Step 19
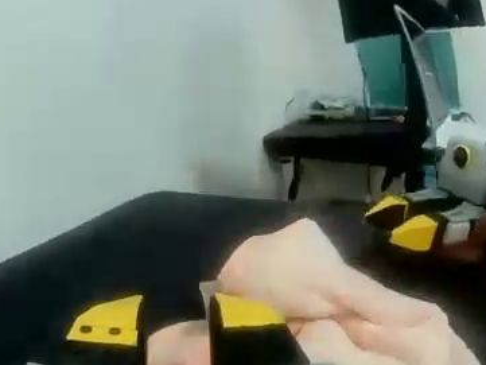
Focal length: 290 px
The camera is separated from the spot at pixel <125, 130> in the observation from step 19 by 589 millimeters.
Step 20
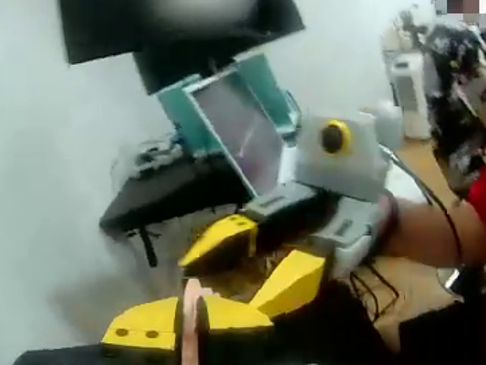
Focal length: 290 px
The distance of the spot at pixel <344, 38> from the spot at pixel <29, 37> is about 2425 millimeters.
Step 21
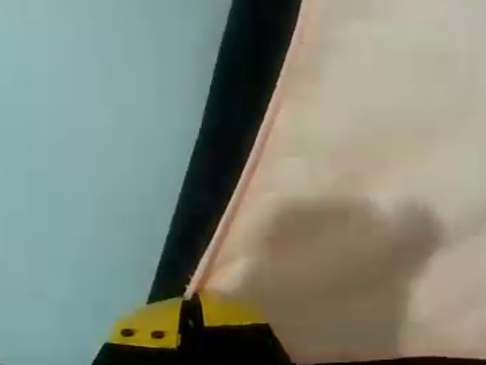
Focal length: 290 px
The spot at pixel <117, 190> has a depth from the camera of 520 millimeters.
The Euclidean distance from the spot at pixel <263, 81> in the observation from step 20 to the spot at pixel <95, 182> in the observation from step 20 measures 758 millimeters.
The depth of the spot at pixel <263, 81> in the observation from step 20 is 724 millimeters.
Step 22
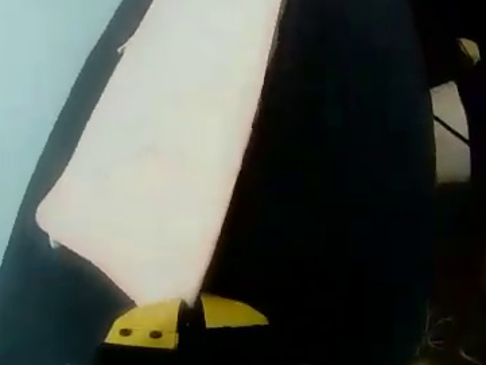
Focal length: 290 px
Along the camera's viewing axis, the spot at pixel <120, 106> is 339 millimeters out.
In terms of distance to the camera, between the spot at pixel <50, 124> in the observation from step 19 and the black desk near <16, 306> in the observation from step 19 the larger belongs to the spot at pixel <50, 124> in the observation from step 19.
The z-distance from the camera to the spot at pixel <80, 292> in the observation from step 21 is 491 millimeters.
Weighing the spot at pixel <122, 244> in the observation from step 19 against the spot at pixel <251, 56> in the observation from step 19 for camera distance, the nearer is the spot at pixel <122, 244> in the observation from step 19.
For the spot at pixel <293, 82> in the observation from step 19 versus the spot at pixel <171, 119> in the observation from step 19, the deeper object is the spot at pixel <293, 82> in the observation from step 19.
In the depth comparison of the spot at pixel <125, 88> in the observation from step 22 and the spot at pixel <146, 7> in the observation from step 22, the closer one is the spot at pixel <125, 88> in the observation from step 22.
